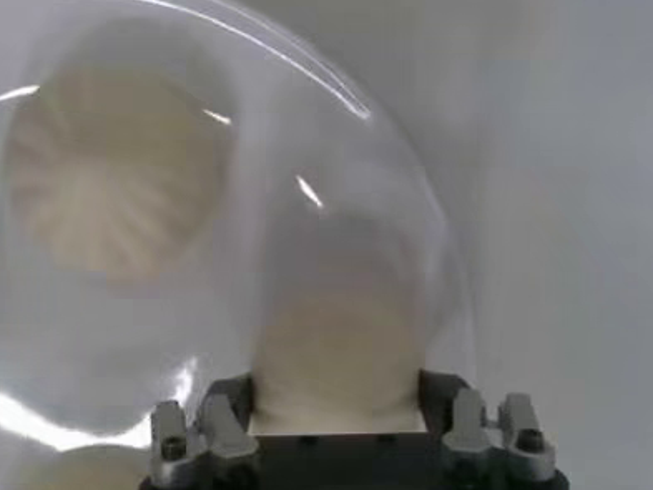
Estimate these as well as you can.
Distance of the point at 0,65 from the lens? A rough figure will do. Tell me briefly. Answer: Close to 216 mm.
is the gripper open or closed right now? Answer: The gripper is open, with its two fingers spread apart.
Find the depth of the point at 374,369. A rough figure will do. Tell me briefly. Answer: 227 mm or so.
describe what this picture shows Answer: A blurry wrist-camera view of a gripper with its fingers on either side of a pale round bun-like item, with a pleated one at upper left and part of another at lower left, on a shiny round dish.
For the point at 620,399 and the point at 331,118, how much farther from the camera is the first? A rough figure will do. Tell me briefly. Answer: That's about 42 mm.
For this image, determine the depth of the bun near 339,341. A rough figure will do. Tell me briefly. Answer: Its depth is about 228 mm.
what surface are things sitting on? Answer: a shiny, round, clear or pale dish on a plain grey surface
